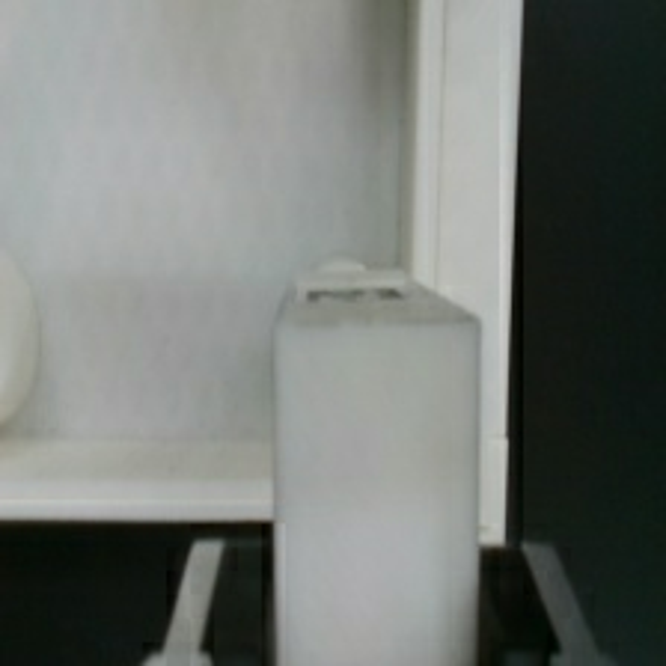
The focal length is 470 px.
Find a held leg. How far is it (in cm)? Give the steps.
Position in the image: (382, 447)
Opposite edges: (275, 463), (477, 463)
Apparent span = 477 - 275 = 202 px
Real span ≈ 2.9 cm
Distance = focal length * real span / apparent span = 470 * 2.9 / 202 = 6.7 cm
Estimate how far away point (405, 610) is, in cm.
6.8
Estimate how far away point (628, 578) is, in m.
0.165
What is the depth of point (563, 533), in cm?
16.4
